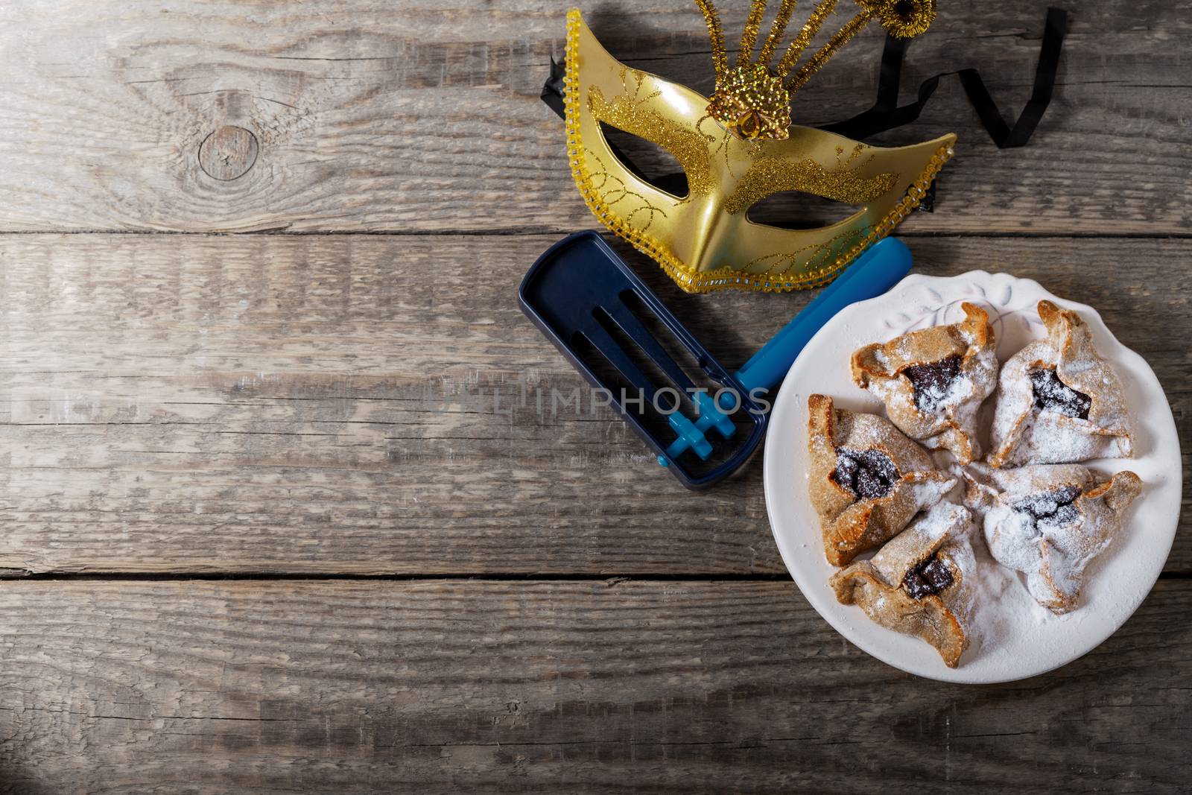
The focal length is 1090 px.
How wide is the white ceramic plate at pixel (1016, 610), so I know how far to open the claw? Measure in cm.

roughly 19.9 centimeters

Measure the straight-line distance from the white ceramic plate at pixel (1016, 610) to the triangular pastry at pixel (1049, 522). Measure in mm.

roughly 49 millimeters

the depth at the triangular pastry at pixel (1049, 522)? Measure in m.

roughly 0.498 meters

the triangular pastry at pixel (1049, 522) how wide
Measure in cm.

roughly 7.0 centimeters

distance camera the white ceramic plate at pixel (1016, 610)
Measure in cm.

roughly 51.8 centimeters

